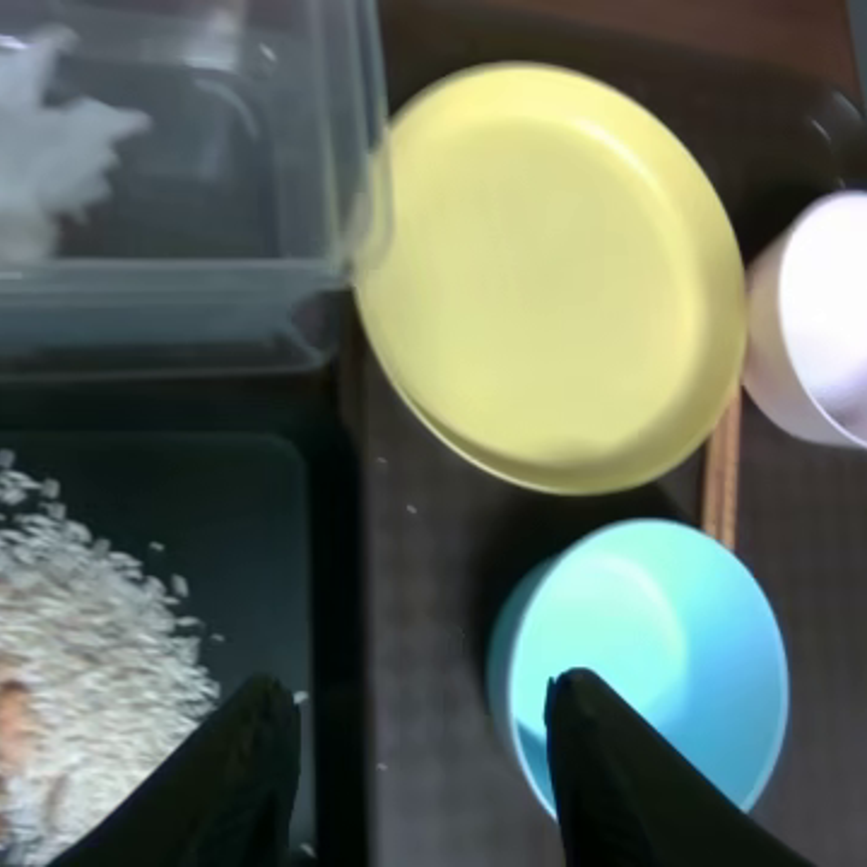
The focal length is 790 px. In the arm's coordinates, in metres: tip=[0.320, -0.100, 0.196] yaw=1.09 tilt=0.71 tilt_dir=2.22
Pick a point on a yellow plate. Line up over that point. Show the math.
Yellow plate: at (555, 280)
Going straight down, the gripper lands at: (216, 616)
Gap right in the picture: about 0.137 m
Gap up in the picture: about 0.144 m
Picture right, in the arm's axes = (cos(yaw), sin(yaw)) = (cos(1.09), sin(1.09)) = (0.462, 0.887)
Picture up, in the arm's axes = (-sin(yaw), cos(yaw)) = (-0.887, 0.462)
Move = gap right * picture right + gap up * picture up = 0.137 * (0.462, 0.887) + 0.144 * (-0.887, 0.462) = (-0.064, 0.188) m
Goal = tip + move = (0.320, -0.100) + (-0.064, 0.188) = (0.256, 0.088) m
Length of the move = sqrt((-0.064)^2 + 0.188^2) = 0.199 m
Lined up before moving (within 0.02 m)? 0.199 >= 0.02, so no
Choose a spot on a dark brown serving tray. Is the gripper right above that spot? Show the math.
Dark brown serving tray: at (774, 131)
Going straight down, the gripper lands at: (216, 616)
Gap right in the picture: about 0.270 m
Gap up in the picture: about 0.244 m
Picture right, in the arm's axes = (cos(yaw), sin(yaw)) = (cos(1.09), sin(1.09)) = (0.462, 0.887)
Picture up, in the arm's axes = (-sin(yaw), cos(yaw)) = (-0.887, 0.462)
Move = gap right * picture right + gap up * picture up = 0.270 * (0.462, 0.887) + 0.244 * (-0.887, 0.462) = (-0.092, 0.352) m
Goal = tip + move = (0.320, -0.100) + (-0.092, 0.352) = (0.228, 0.252) m
Length of the move = sqrt((-0.092)^2 + 0.352^2) = 0.364 m
Lined up (within 0.02 m)? 0.364 >= 0.02, so no
